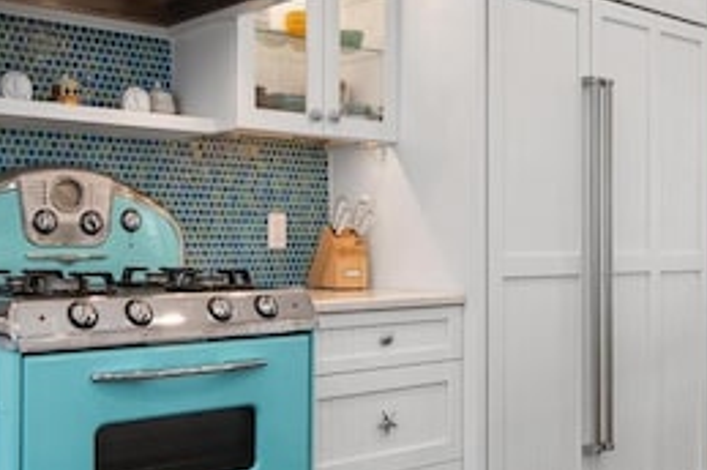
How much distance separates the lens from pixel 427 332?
296 centimetres

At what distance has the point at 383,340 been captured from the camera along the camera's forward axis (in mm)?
2843

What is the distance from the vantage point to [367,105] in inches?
128

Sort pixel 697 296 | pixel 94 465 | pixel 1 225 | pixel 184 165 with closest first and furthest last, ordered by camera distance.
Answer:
pixel 94 465
pixel 1 225
pixel 184 165
pixel 697 296

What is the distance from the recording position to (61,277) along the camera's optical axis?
2.55m

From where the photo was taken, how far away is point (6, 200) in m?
2.60

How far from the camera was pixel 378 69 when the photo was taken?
10.7 feet

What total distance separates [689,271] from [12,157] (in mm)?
2531

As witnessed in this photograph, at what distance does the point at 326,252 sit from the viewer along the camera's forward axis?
10.7 ft

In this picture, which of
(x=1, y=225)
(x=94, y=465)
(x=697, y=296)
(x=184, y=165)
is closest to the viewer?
(x=94, y=465)

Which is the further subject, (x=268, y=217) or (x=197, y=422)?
(x=268, y=217)

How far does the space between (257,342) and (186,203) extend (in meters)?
0.80

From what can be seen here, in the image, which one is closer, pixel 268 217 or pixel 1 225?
pixel 1 225

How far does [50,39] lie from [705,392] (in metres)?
2.78

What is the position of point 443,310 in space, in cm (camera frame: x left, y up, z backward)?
(-28, -23, -300)

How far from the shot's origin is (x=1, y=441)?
2.07 m

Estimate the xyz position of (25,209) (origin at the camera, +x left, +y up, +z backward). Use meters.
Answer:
(0.87, 0.07, -2.62)

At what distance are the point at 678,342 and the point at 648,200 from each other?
58 cm

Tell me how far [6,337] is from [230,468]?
2.12 feet

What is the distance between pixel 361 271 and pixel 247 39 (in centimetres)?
86

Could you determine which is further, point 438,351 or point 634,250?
point 634,250

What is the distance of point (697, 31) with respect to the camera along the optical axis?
3.85 metres

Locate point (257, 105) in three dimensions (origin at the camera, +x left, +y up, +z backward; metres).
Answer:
(0.28, 0.39, -2.93)
